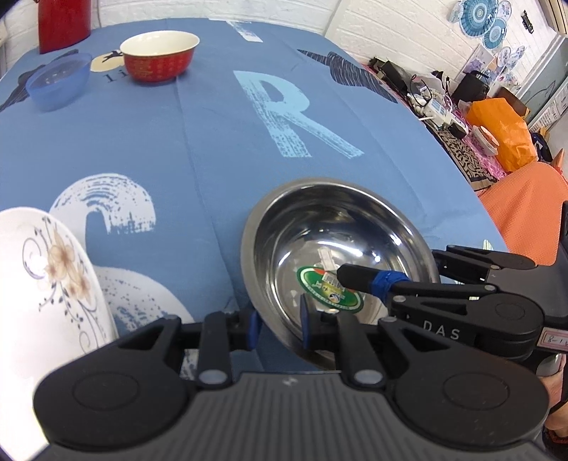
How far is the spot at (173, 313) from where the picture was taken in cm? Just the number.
15.9
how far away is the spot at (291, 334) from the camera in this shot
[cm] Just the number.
12.3
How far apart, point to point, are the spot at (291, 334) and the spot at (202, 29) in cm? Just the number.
62.9
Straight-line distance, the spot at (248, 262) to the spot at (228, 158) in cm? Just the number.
14.2
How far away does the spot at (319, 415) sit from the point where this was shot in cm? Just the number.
4.7
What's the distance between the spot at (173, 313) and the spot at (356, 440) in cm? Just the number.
15.1
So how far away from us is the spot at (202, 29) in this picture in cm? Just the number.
43.2
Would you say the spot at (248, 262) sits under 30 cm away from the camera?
Yes.
